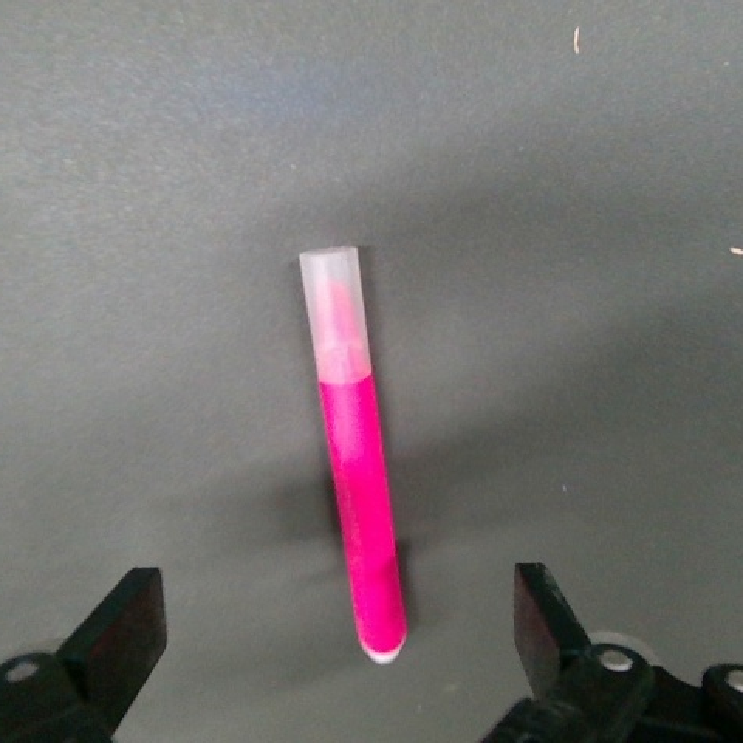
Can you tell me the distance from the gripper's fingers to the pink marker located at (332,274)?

The gap is 0.090 meters.

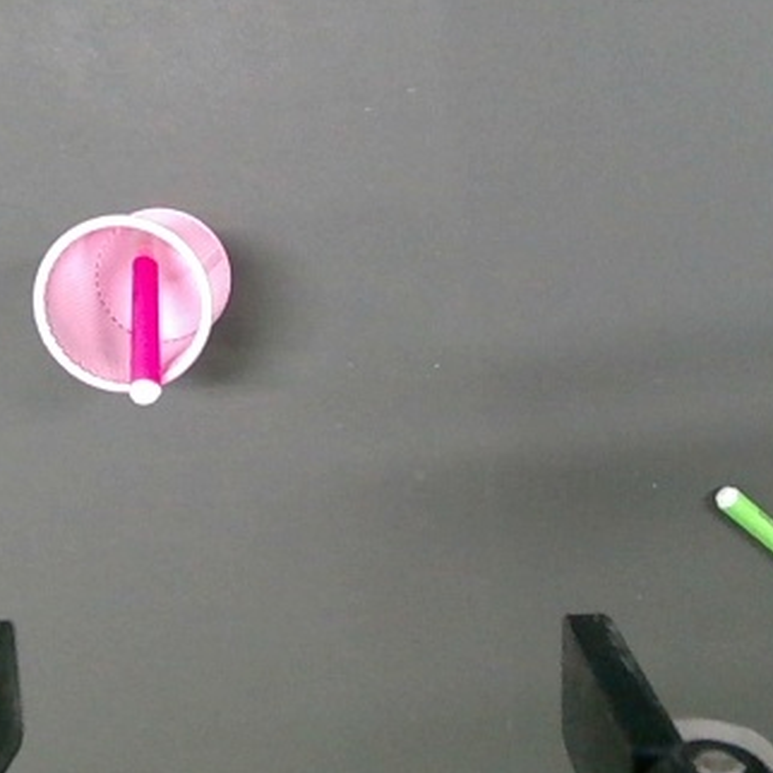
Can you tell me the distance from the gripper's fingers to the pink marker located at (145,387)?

The gap is 0.309 meters.

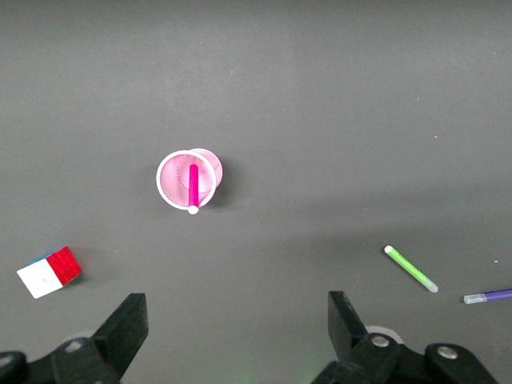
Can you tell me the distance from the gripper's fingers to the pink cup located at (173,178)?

The gap is 0.393 meters.

